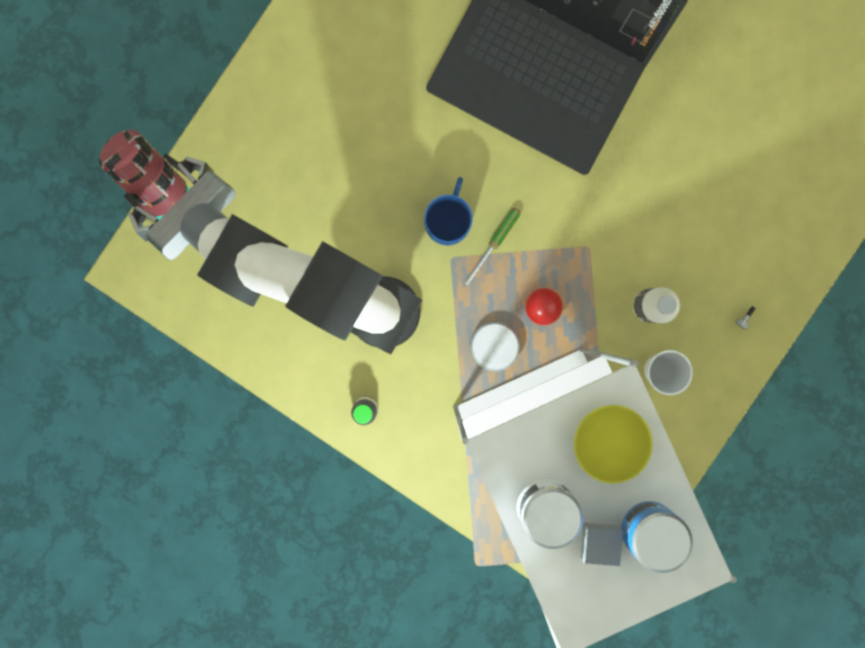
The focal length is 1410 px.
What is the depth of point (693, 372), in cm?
247.0
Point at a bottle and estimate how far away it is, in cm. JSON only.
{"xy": [365, 410], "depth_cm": 233.4}
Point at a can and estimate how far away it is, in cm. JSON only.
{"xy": [657, 536], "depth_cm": 171.8}
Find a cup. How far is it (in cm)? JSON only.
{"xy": [669, 372], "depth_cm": 246.6}
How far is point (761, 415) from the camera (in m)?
3.304
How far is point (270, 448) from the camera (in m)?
3.300
